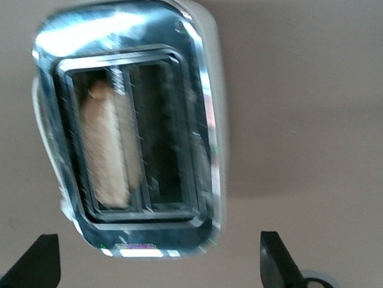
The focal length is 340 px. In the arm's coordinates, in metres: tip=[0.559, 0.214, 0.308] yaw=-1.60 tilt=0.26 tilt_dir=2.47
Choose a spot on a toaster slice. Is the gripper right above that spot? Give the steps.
Toaster slice: pixel (106, 147)
Where the gripper would land: (196, 139)
Offset right in the picture ≈ -0.074 m
Offset up in the picture ≈ -0.005 m
Picture right, in the arm's axes = (cos(yaw), sin(yaw)) = (cos(-1.60), sin(-1.60)) = (-0.029, -1.000)
Picture up, in the arm's axes = (-sin(yaw), cos(yaw)) = (1.000, -0.029)
Move = offset right × picture right + offset up × picture up = -0.074 × (-0.029, -1.000) + (-0.005) × (1.000, -0.029) = (-0.003, 0.074) m
Goal = tip + move = (0.559, 0.214) + (-0.003, 0.074) = (0.556, 0.288) m
Distance to move = √((-0.003)² + 0.074²) = 0.074 m
Lined up (within 0.02 m)? 0.074 ≥ 0.02, so no
